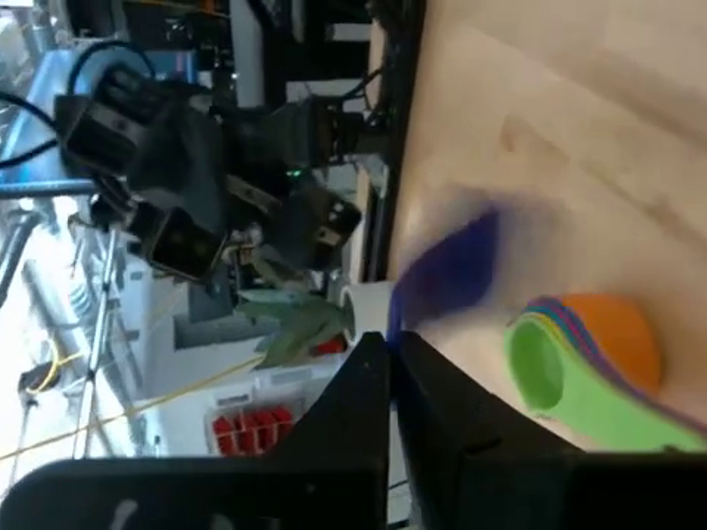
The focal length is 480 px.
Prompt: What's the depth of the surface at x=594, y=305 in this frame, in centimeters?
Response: I'd estimate 29.8 centimeters.

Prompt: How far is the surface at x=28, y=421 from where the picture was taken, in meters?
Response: 4.024 meters.

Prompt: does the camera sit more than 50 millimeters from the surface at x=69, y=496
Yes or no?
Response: no

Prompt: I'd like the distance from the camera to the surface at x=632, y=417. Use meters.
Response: The camera is 0.247 meters from the surface at x=632, y=417.

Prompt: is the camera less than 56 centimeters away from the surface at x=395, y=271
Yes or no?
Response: no

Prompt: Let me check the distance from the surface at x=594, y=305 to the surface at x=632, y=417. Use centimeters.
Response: Close to 7.4 centimeters.

